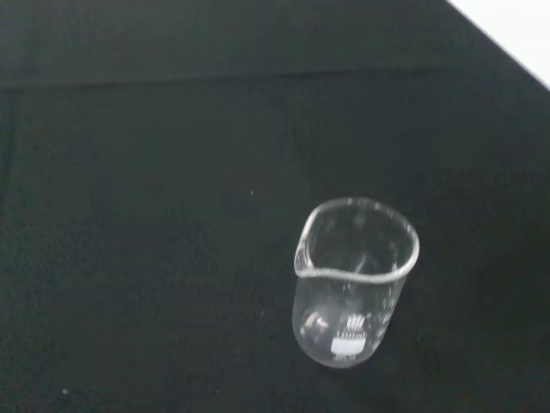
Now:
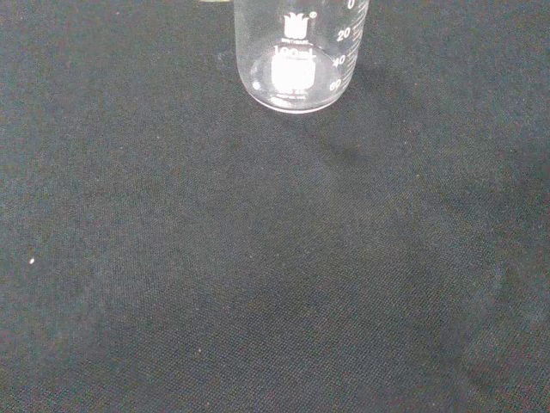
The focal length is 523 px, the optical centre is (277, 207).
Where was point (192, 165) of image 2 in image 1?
out of view
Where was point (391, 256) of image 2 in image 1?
out of view
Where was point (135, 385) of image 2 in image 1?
out of view
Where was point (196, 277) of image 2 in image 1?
out of view
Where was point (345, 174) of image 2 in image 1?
out of view
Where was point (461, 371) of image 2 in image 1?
out of view
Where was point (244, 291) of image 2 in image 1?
out of view
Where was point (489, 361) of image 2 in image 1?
out of view
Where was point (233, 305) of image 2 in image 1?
out of view
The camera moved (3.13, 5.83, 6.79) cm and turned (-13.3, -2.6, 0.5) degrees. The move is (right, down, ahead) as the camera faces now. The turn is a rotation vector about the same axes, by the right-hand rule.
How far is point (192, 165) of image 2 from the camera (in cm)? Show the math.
In image 1: out of view, so can't triangulate
Depth by eye ≈ 20.4 cm
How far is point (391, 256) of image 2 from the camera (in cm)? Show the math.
In image 1: out of view, so can't triangulate
Depth by eye ≈ 18.6 cm
